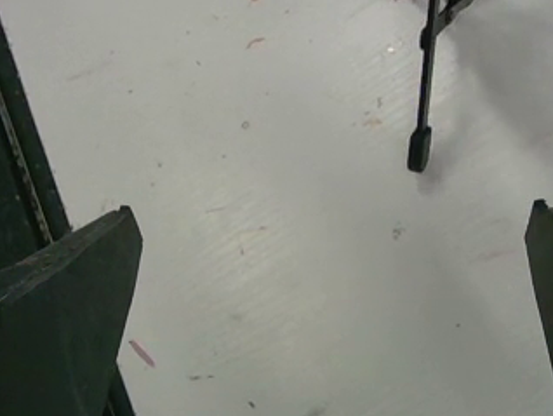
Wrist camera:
**What's the depth of the point at (x=508, y=164) in this frame? Measure in centimetres. Number only.**
32.7

**What depth does the camera see the point at (x=319, y=355) at? Measure in centimetres. Number only.**
34.0

**Need to know if the point at (x=213, y=375) is further from the camera than the point at (x=133, y=32). (yes/no)**
no

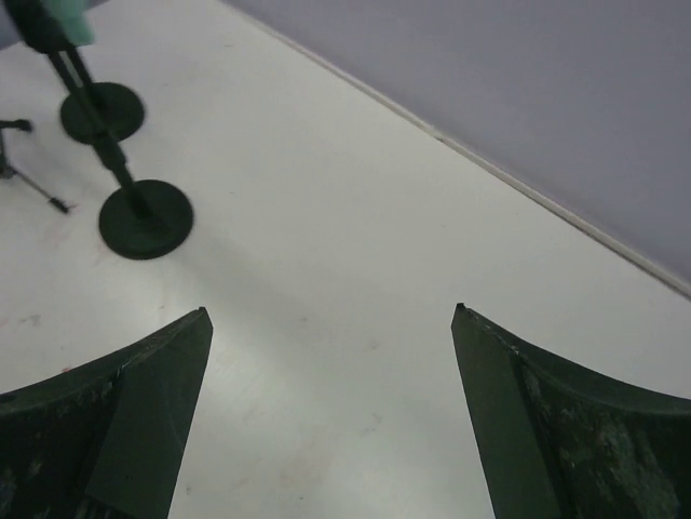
**What's the depth of the point at (x=552, y=65) in this frame? Measure in centimetres. Number only.**
48.6

**What depth does the camera see the point at (x=401, y=51) at? Measure in centimetres. Number only.**
60.1

**Need to know if the point at (x=251, y=480) is further from the camera than the point at (x=611, y=311). (yes/no)**
no

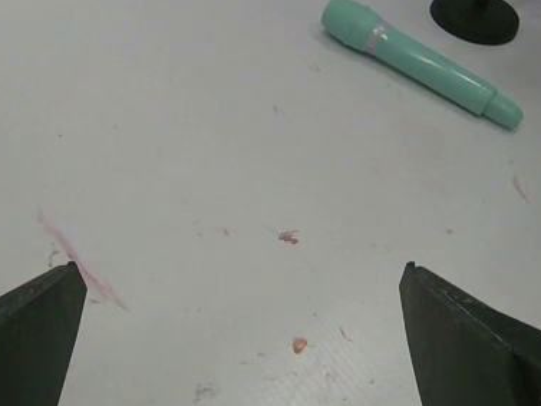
**What's the depth of the point at (x=366, y=281) in this frame? Measure in centimetres. Number only.**
43.3

**What depth does the camera see the point at (x=419, y=317) at? Measure in centimetres. Number only.**
13.4

**Need to know if the point at (x=340, y=400) is further from the camera than the point at (x=30, y=215). (yes/no)**
no

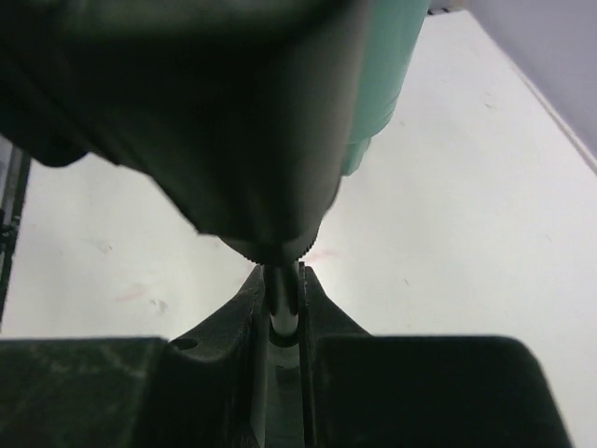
**What's the depth of the point at (x=440, y=245) in this frame? Measure in centimetres. Number only.**
40.8

**What depth does the camera see the point at (x=447, y=67) at? Measure in centimetres. Number only.**
55.2

**Need to know if the point at (x=377, y=397) is further from the camera than the point at (x=372, y=231). (yes/no)**
no

